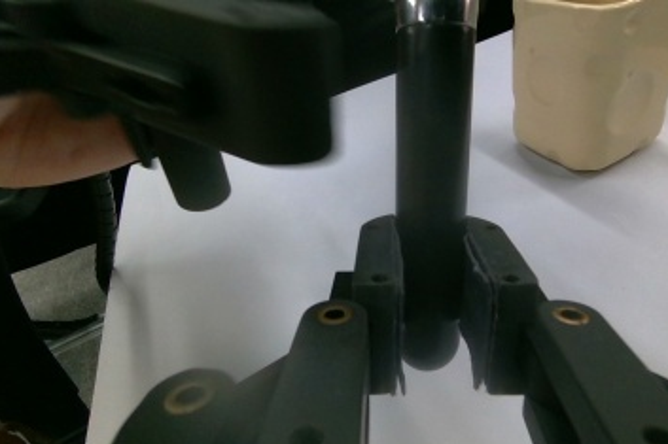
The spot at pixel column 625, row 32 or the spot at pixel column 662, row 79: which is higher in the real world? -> the spot at pixel column 625, row 32
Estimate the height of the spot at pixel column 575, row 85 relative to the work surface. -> approximately 2.6 inches
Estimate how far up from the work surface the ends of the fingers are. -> approximately 4.0 inches
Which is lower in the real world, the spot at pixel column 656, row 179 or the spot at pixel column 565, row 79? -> the spot at pixel column 656, row 179
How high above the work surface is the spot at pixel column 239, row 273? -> approximately 0.0 inches
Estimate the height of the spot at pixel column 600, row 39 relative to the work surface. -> approximately 3.6 inches
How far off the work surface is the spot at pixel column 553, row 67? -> approximately 2.9 inches
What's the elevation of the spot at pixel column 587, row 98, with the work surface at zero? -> approximately 2.3 inches
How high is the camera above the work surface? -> approximately 7.1 inches
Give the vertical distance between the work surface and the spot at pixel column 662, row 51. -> approximately 2.9 inches
